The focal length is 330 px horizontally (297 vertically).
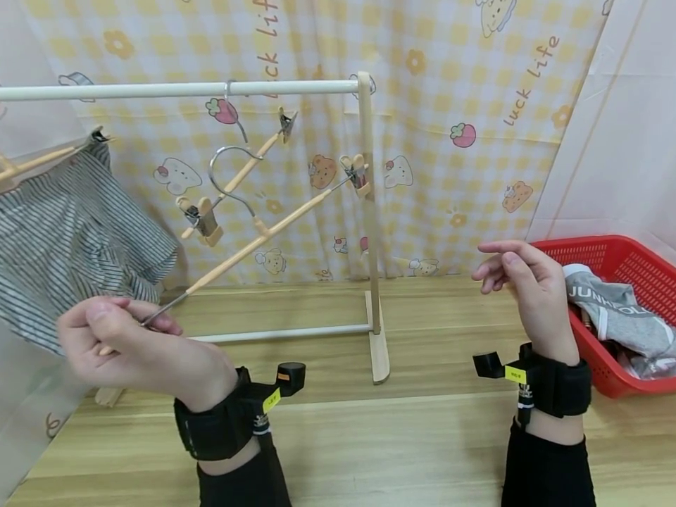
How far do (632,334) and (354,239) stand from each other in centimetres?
47.2

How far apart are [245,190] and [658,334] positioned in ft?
2.312

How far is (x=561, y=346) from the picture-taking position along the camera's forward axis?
0.938ft

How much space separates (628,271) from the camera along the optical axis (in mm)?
585

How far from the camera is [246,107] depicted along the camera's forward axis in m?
0.514

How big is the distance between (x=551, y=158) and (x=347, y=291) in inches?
19.30

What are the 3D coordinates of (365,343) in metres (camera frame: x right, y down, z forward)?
(0.049, 0.176, 0.575)

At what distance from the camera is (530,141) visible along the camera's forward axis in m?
0.530

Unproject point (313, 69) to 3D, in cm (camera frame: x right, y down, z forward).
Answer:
(-3.5, -30.1, 49.5)

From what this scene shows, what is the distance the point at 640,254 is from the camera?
0.564m

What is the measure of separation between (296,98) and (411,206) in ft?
0.928

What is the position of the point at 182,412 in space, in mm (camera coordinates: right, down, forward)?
(-122, 141, 282)

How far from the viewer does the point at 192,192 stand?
61.0cm

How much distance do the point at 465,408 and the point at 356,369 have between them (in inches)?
7.09

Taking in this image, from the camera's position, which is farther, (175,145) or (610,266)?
(610,266)

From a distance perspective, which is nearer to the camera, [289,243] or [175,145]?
[175,145]

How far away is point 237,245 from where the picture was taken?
0.694 metres

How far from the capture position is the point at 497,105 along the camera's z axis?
1.593 feet

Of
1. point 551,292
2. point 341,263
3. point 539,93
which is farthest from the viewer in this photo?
point 341,263

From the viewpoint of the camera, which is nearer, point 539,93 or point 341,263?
point 539,93

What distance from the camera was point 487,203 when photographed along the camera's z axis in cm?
58.3

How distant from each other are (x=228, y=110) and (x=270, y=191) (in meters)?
0.147

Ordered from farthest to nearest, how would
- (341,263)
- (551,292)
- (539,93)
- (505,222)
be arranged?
(341,263) → (505,222) → (539,93) → (551,292)
